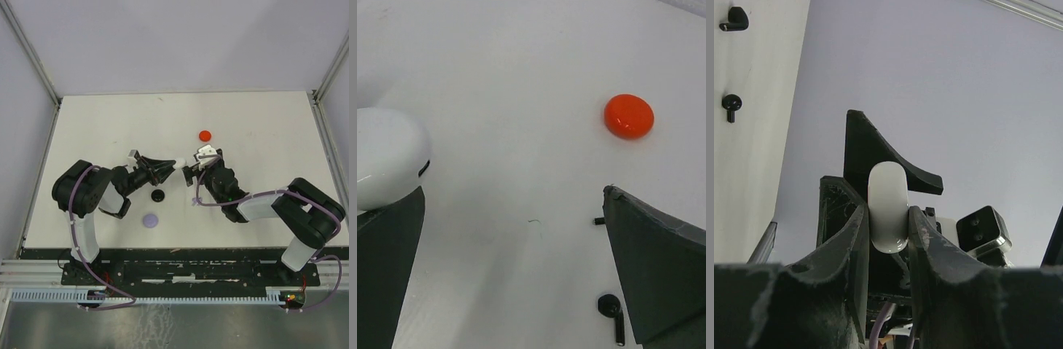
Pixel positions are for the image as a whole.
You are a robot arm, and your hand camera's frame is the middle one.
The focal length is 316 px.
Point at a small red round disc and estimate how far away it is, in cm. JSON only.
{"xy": [630, 116], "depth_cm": 30.3}
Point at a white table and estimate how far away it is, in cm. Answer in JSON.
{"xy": [501, 35], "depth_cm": 37.3}
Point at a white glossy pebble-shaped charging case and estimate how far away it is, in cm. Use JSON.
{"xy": [361, 159], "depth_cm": 10.5}
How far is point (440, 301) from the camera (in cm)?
21.7
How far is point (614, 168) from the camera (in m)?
0.290
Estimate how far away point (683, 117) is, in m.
0.335
